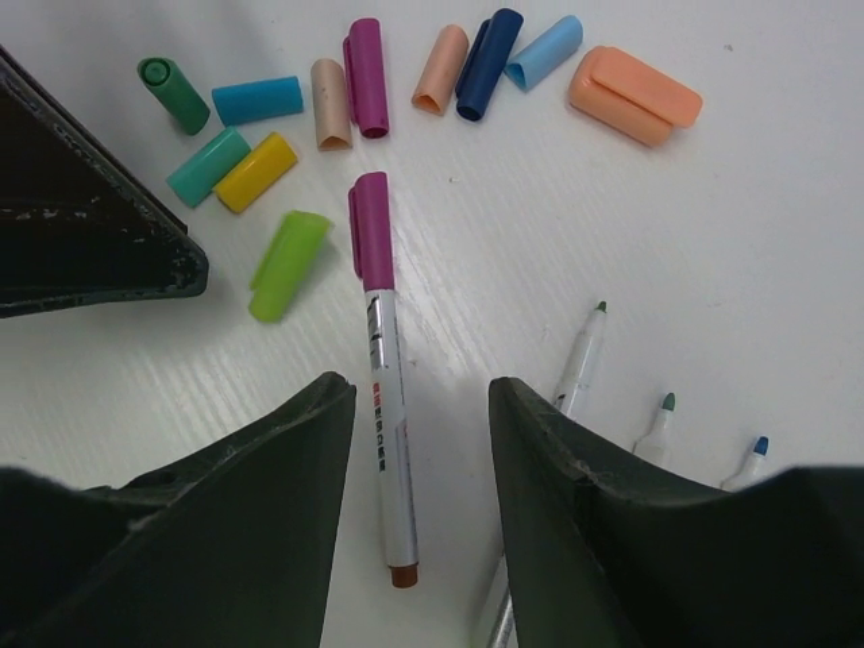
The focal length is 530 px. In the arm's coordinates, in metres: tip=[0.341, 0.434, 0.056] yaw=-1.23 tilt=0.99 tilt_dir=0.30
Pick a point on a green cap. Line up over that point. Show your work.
Green cap: pixel (292, 250)
Going straight down, the gripper lands at: (414, 385)
Error right in the picture ≈ -0.041 m
Error up in the picture ≈ 0.043 m
Picture right, in the arm's axes = (cos(yaw), sin(yaw)) = (cos(-1.23), sin(-1.23)) = (0.334, -0.942)
Picture up, in the arm's axes = (-sin(yaw), cos(yaw)) = (0.942, 0.334)
Move = error right * picture right + error up * picture up = -0.041 * (0.334, -0.942) + 0.043 * (0.942, 0.334) = (0.027, 0.053) m
New position = tip + move = (0.341, 0.434) + (0.027, 0.053) = (0.368, 0.487) m
Length of the move = sqrt(0.027^2 + 0.053^2) = 0.059 m
Lined up already (within 0.02 m)? 0.059 >= 0.02, so no
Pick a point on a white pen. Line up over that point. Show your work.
White pen: pixel (496, 624)
Going straight down, the gripper lands at: (414, 385)
Error right in the picture ≈ 0.029 m
Error up in the picture ≈ -0.082 m
Picture right, in the arm's axes = (cos(yaw), sin(yaw)) = (cos(-1.23), sin(-1.23)) = (0.334, -0.942)
Picture up, in the arm's axes = (-sin(yaw), cos(yaw)) = (0.942, 0.334)
Move = error right * picture right + error up * picture up = 0.029 * (0.334, -0.942) + (-0.082) * (0.942, 0.334) = (-0.068, -0.055) m
New position = tip + move = (0.341, 0.434) + (-0.068, -0.055) = (0.273, 0.379) m
Length of the move = sqrt((-0.068)^2 + (-0.055)^2) = 0.087 m
Lined up already (within 0.02 m)? 0.087 >= 0.02, so no
